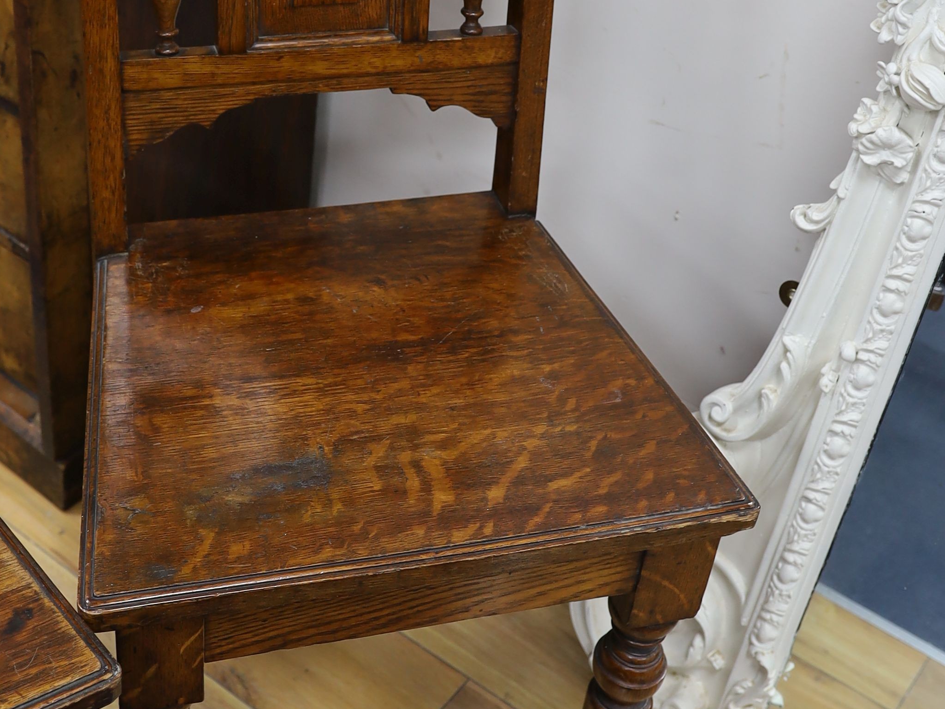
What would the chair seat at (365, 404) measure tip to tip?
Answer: 0.46 m
